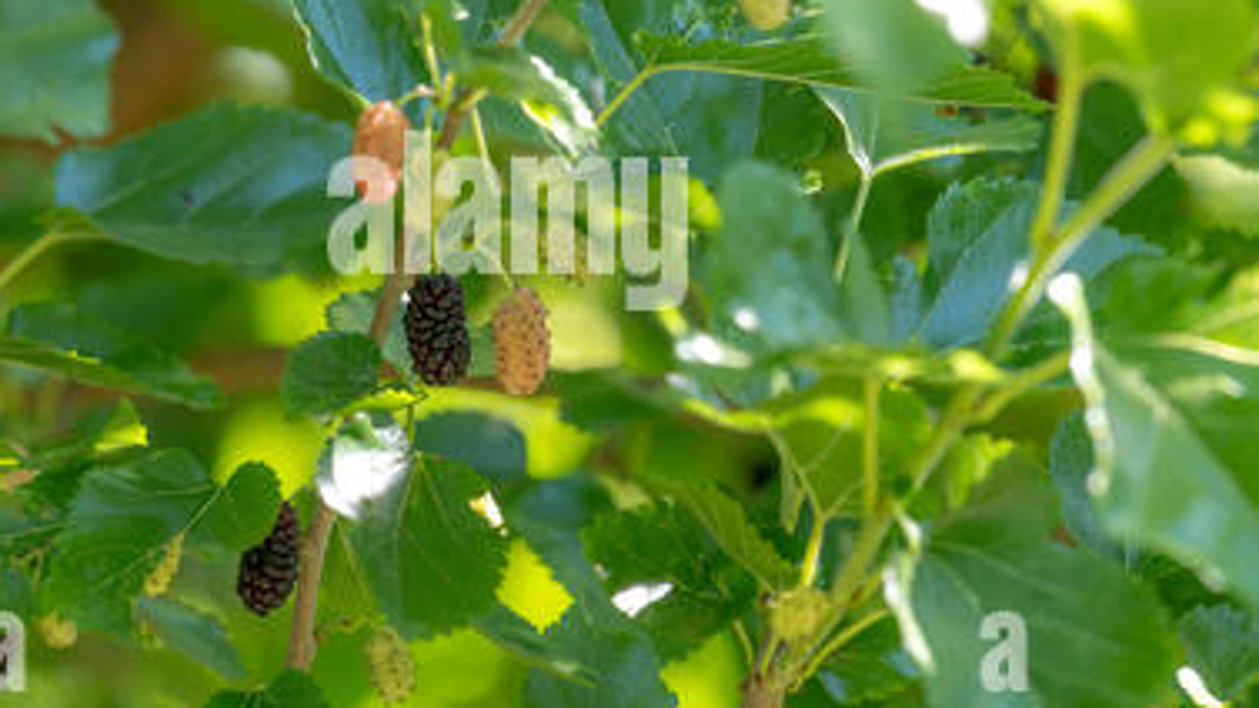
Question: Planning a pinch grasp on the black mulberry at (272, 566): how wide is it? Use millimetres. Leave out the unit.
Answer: 12

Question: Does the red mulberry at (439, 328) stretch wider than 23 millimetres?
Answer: no

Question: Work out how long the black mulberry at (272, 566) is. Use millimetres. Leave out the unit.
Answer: 23

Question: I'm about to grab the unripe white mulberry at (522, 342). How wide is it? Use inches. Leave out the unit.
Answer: 0.4

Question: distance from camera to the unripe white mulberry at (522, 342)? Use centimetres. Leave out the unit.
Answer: 55.6

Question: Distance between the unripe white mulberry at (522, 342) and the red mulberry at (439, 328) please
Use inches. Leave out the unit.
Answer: 0.9

